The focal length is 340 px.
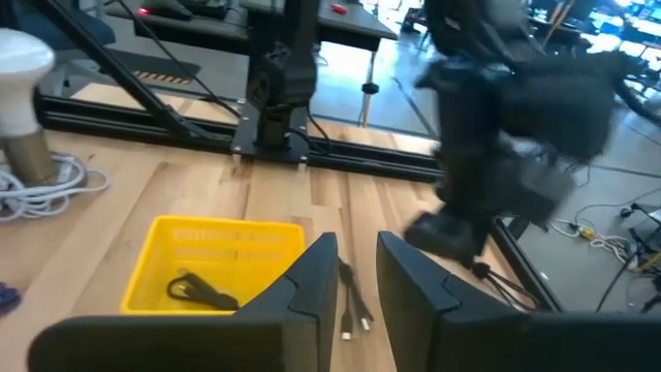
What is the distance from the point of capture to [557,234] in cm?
214.3

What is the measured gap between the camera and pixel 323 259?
8.2 cm

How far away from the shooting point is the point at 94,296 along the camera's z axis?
12.53 inches

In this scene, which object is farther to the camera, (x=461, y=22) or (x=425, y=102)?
(x=425, y=102)

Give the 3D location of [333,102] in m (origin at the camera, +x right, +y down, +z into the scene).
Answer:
(0.050, -0.802, 3.163)

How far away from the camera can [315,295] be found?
0.211ft

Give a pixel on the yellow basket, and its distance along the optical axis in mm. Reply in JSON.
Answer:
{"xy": [211, 262], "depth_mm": 373}

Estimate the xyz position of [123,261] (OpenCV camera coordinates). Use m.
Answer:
(-0.217, 0.078, 0.354)

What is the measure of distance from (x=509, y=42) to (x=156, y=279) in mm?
377

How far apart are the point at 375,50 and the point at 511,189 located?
870 millimetres

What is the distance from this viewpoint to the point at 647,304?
1630 mm

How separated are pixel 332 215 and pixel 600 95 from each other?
33.9 cm

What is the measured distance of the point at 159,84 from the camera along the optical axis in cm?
262.6

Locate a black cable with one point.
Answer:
(201, 292)

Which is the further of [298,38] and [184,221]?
[298,38]

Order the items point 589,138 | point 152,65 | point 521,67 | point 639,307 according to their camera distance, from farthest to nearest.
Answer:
point 152,65
point 639,307
point 521,67
point 589,138

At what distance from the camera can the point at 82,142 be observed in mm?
497

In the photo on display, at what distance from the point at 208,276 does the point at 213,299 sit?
0.041 m

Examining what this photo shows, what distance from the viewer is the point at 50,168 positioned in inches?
15.57
